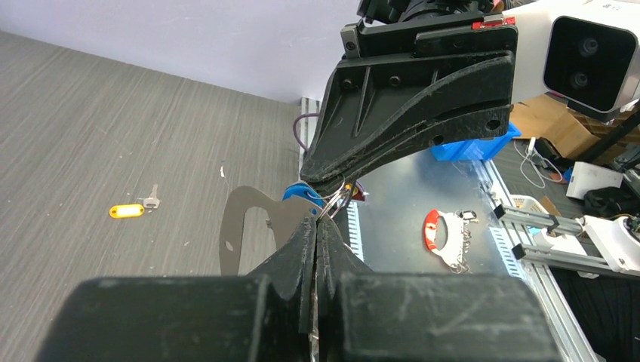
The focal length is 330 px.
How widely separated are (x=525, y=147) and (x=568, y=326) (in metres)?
2.80

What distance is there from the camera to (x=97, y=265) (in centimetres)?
45.5

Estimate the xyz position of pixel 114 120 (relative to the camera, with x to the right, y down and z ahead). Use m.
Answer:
(-0.405, -0.124, 0.638)

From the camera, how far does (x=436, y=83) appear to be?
0.17 meters

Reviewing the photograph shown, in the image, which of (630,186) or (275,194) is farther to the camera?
(630,186)

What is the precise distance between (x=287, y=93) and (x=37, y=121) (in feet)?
1.71

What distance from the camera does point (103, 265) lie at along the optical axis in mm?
458

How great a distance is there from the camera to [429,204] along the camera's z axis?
755 millimetres

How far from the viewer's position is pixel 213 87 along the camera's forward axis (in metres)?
0.80

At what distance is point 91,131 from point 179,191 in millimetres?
212

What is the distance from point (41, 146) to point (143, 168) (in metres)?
0.17

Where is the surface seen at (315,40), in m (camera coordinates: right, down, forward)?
(-0.009, -0.334, 0.761)

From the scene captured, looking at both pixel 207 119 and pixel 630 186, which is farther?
pixel 630 186

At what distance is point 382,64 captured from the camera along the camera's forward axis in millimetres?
187

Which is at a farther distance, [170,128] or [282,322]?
[170,128]

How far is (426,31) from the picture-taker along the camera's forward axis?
183mm

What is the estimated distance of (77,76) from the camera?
68.8cm
